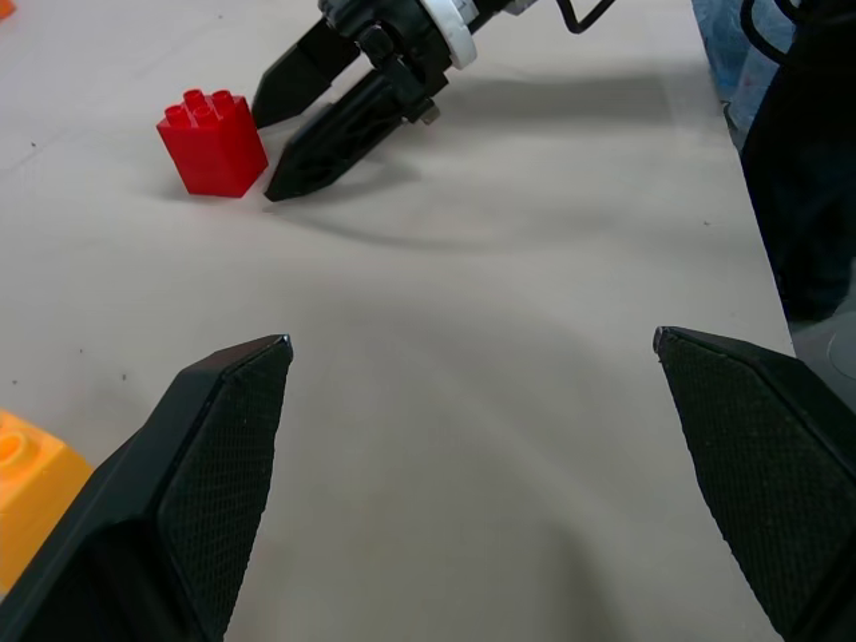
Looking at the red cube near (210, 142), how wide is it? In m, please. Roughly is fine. 0.04 m wide.
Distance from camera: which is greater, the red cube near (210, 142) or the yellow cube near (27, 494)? The red cube.
